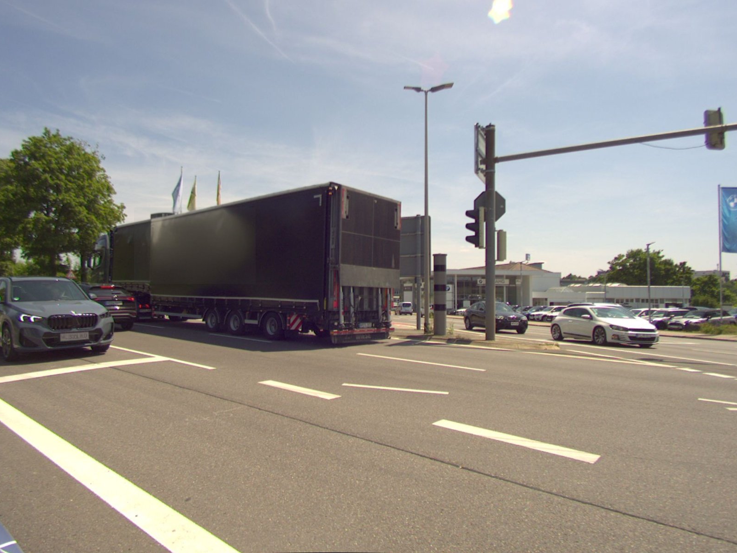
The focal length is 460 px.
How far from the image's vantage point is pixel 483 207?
13644 millimetres

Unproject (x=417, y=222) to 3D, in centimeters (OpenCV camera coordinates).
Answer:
(128, -138, 1222)

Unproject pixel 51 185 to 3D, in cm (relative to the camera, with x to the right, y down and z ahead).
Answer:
(-3083, -860, 4250)

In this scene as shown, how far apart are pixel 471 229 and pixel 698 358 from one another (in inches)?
244

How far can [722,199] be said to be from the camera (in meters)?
27.0

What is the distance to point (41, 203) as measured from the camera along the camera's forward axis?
43.8m

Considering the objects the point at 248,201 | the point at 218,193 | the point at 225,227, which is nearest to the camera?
the point at 248,201

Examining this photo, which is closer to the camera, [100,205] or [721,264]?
[721,264]

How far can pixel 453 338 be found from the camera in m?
13.9

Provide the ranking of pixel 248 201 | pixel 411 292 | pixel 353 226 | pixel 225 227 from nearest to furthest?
pixel 353 226
pixel 411 292
pixel 248 201
pixel 225 227

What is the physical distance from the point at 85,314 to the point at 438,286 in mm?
9641

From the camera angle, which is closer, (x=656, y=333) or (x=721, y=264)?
(x=656, y=333)

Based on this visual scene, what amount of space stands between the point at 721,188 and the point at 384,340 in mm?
25300

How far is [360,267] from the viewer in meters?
10.6

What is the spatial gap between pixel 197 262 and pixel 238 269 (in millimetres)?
2118

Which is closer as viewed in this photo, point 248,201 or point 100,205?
point 248,201

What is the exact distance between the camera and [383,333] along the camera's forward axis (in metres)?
11.6

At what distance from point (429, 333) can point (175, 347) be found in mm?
7972

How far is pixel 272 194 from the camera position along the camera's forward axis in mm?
12654

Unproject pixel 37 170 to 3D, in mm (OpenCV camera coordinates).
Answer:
(-32143, -10011, 42344)

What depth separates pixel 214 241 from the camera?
14456 mm

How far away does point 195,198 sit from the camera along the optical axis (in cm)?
4088

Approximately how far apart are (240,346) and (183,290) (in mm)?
5589
